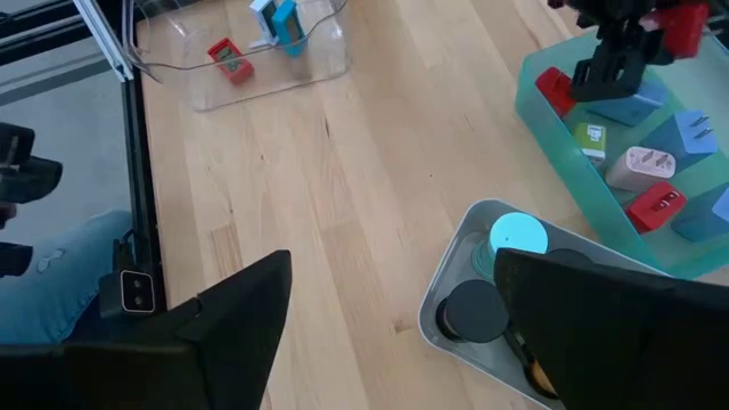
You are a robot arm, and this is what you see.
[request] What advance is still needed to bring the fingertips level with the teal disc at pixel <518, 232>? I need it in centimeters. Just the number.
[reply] 17.2
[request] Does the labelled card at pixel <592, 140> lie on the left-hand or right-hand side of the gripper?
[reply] right
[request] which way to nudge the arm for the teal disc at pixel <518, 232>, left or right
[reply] right
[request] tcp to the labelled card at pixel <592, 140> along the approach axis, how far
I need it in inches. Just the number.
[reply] 11.3
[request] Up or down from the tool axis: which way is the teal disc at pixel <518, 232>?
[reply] down
